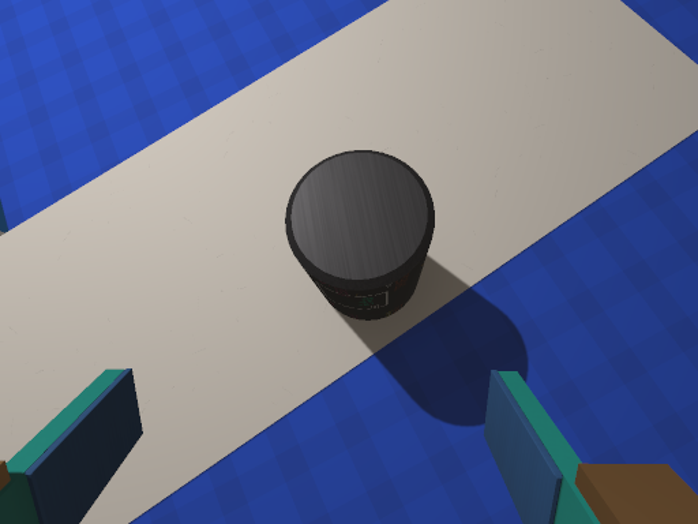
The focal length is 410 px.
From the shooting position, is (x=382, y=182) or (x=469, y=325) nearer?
(x=382, y=182)

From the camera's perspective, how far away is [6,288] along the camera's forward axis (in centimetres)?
32.5

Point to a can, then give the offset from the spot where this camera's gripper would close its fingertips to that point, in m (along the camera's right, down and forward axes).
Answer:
(361, 231), offset (0.016, -0.051, 0.088)

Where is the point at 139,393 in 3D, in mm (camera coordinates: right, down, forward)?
(-150, 94, 293)

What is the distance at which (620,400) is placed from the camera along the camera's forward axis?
0.27m

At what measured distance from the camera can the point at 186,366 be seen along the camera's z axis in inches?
11.64

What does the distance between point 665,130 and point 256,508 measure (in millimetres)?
402

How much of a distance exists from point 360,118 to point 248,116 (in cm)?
9.6

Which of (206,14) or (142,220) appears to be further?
(206,14)

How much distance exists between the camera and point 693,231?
29.2 cm

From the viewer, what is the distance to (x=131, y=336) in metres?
0.30

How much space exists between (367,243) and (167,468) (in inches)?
8.49

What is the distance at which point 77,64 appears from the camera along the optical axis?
0.38 m

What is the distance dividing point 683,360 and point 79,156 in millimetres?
487

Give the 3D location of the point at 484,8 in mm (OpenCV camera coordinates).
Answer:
(119, -222, 360)

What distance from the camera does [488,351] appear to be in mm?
281

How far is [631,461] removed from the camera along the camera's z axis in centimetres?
25.6

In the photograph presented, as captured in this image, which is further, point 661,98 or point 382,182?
point 661,98
